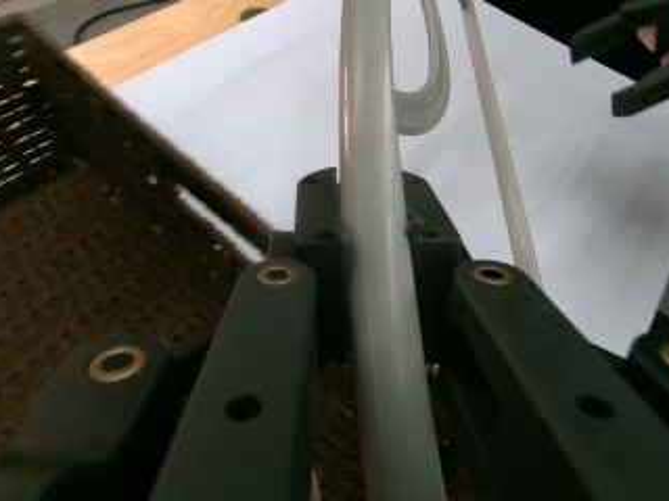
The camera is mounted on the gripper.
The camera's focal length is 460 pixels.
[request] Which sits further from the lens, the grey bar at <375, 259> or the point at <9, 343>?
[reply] point at <9, 343>
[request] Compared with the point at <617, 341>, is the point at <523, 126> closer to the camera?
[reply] Nope
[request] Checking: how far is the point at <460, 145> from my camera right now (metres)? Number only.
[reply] 0.454
